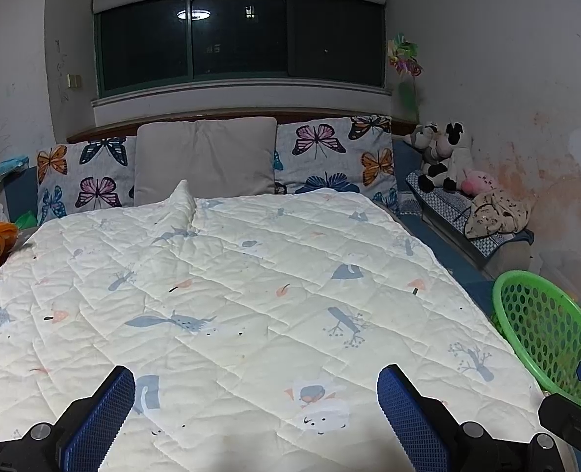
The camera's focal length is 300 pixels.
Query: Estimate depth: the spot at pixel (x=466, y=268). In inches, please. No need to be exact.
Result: 40 inches
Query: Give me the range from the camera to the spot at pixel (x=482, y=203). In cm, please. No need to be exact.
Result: 103 centimeters
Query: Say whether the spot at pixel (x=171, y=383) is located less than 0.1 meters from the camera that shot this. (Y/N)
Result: N
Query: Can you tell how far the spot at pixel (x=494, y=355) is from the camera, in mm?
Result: 264 millimeters
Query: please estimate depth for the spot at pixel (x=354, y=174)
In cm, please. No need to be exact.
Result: 125 centimeters
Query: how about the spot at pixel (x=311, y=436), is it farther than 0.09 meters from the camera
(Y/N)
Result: Y
